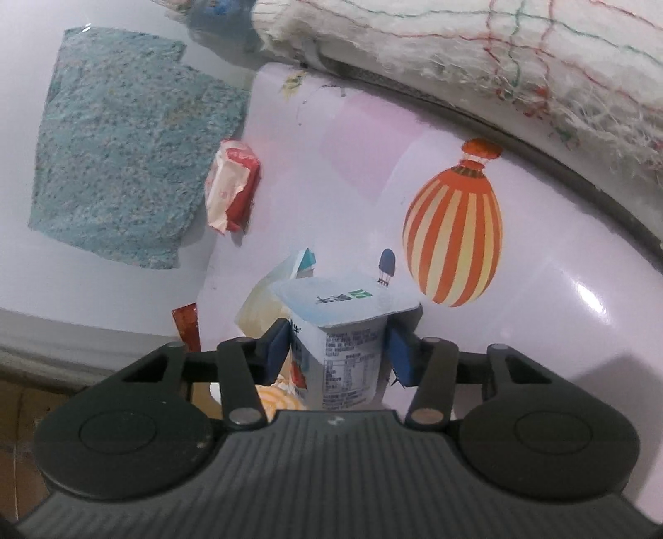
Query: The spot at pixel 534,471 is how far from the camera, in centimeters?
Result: 3.8cm.
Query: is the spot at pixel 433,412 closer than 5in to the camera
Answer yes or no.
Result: yes
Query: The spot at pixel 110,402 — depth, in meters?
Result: It's about 0.052m away.
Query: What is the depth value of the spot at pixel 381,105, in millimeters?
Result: I'd say 206mm.
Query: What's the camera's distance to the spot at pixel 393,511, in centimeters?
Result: It's 3.6cm away.
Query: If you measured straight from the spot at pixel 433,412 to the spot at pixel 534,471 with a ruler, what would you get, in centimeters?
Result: approx 2.7cm
